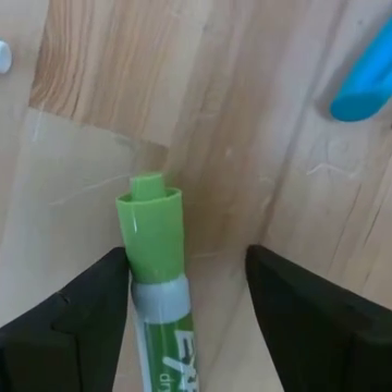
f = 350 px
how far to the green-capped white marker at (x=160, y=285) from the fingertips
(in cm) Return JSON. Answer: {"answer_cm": 1.6}
